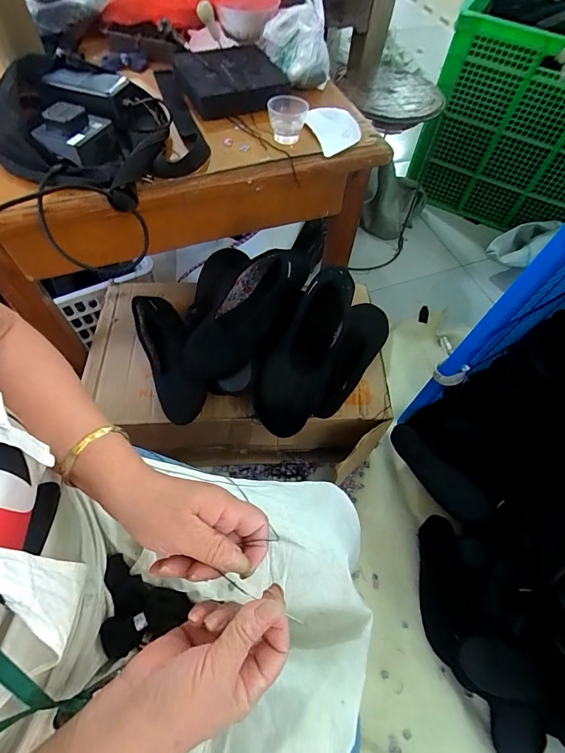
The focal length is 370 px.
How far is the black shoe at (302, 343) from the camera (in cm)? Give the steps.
Edge pixels: (333, 267), (272, 434)
Actual size across the line of sight ≈ 27.3 cm
Size in the image = √((333 - 272)² + (434 - 267)²) = 178 px
Depth = focal length × actual size / size in the image = 370 × 27.3 / 178 = 56.7 cm
